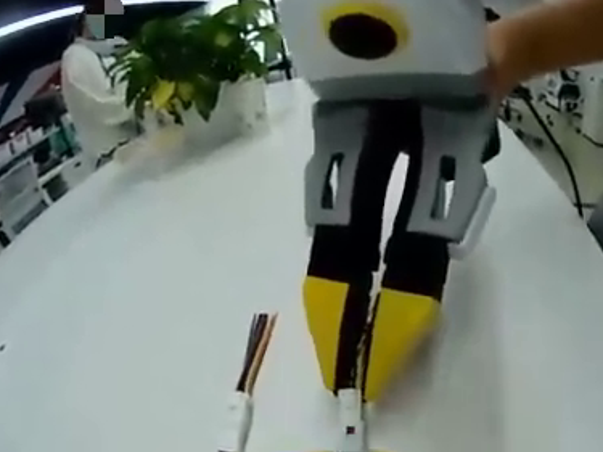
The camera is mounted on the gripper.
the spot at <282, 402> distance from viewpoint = 0.16 meters.
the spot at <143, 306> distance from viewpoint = 0.26 meters.
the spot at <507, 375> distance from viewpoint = 0.13 meters.
